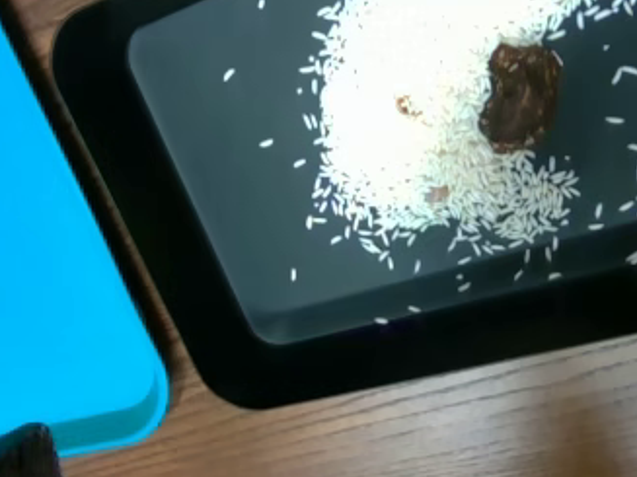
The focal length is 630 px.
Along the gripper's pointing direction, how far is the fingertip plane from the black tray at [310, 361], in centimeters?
18.8 cm.
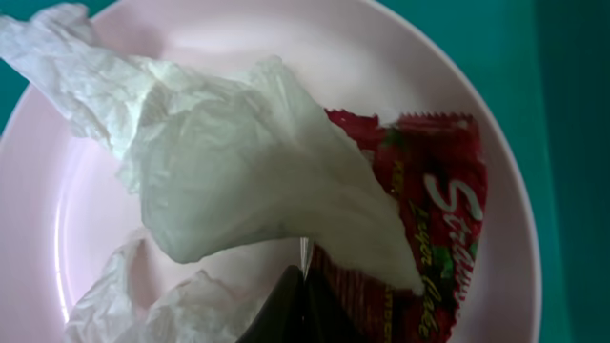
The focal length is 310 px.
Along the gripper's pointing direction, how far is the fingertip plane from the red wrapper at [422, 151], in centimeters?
0.7 cm.
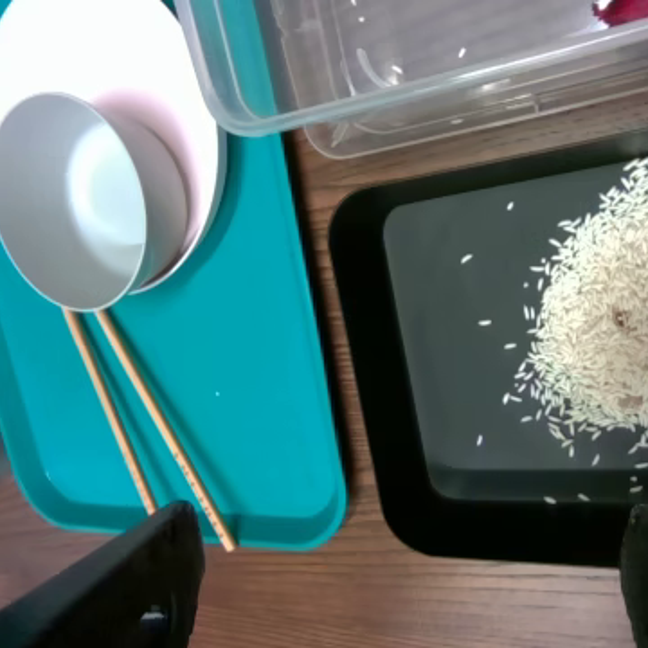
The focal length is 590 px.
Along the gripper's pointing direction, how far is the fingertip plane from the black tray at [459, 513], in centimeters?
17.9 cm.
